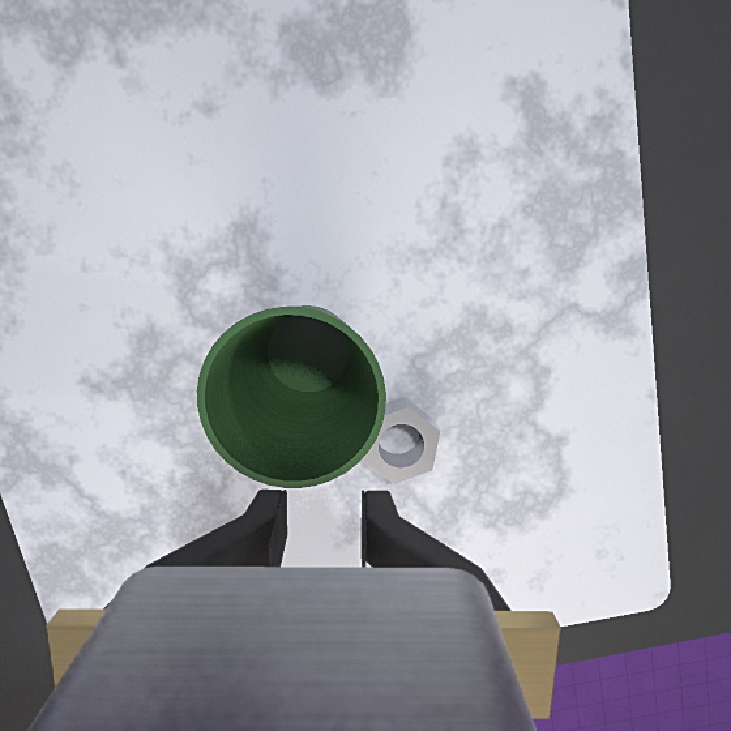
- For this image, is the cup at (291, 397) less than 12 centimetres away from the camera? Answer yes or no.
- No
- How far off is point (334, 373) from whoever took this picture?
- I'd estimate 30.6 centimetres.
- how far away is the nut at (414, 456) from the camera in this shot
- Around 31.0 centimetres.
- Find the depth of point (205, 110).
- Depth: 27.9 centimetres.
